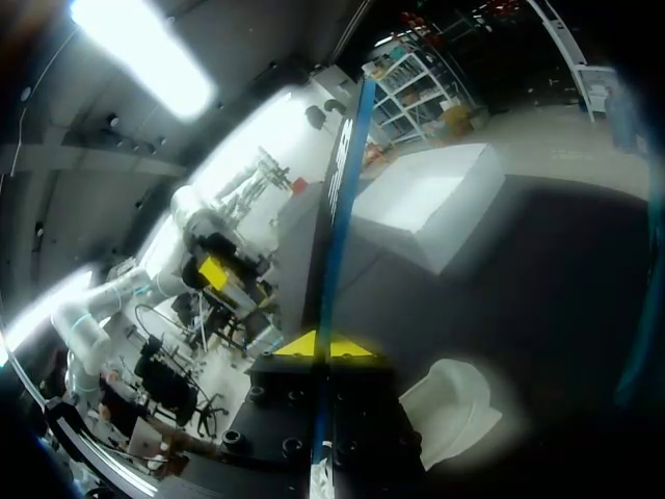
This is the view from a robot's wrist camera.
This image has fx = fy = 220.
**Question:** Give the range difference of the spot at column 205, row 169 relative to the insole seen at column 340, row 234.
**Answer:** 3.73 metres

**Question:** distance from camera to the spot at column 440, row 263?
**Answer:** 0.35 metres

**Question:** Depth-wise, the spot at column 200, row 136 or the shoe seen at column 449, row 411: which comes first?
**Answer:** The shoe seen at column 449, row 411

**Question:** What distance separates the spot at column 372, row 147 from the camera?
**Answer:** 4.71 metres

